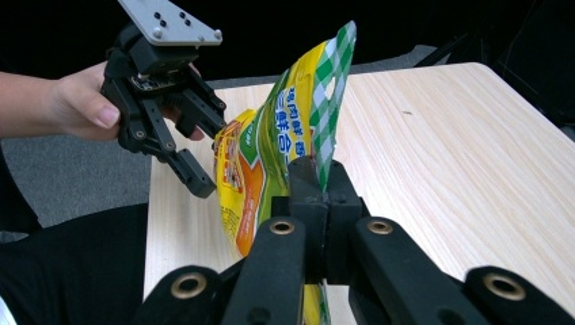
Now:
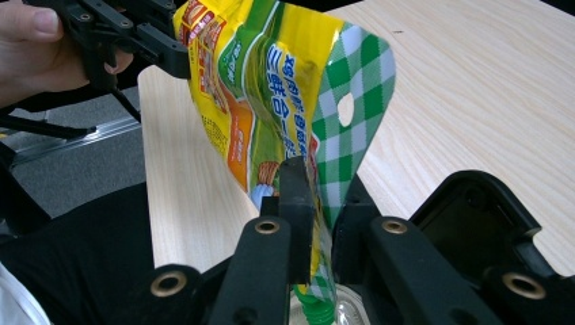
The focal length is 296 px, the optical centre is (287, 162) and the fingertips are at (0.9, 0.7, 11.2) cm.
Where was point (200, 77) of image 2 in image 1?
[224, 169]
